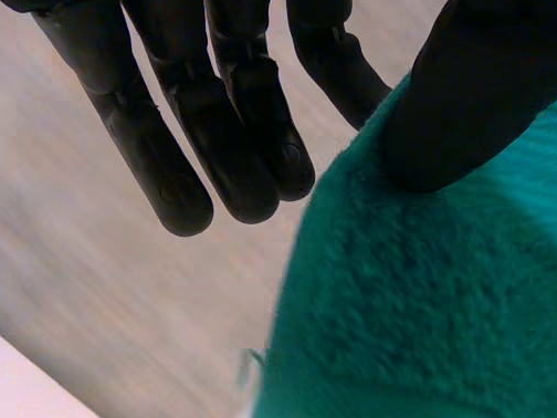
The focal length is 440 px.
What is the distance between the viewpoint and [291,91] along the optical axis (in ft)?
1.868

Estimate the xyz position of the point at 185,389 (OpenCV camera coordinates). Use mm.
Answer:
(-120, 233, 553)

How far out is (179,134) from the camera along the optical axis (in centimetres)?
54.8

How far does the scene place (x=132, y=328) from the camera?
1.773ft

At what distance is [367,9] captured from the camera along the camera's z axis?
23.06 inches

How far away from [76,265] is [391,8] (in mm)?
526

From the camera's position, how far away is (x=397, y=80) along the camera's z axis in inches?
23.45

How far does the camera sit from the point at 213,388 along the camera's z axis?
55.9 cm

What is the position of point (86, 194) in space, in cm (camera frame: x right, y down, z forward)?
(-22.8, -1.7, 52.9)

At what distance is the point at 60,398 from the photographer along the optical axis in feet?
1.626

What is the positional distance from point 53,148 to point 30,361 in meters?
0.254

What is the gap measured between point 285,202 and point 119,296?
0.237 meters

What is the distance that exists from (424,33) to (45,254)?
1.867 feet

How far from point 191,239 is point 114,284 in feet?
0.353

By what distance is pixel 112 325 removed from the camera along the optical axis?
536mm

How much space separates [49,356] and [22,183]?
20.9cm

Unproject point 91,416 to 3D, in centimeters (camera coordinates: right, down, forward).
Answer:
(-22.1, 24.5, 51.0)

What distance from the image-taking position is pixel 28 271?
0.519 m
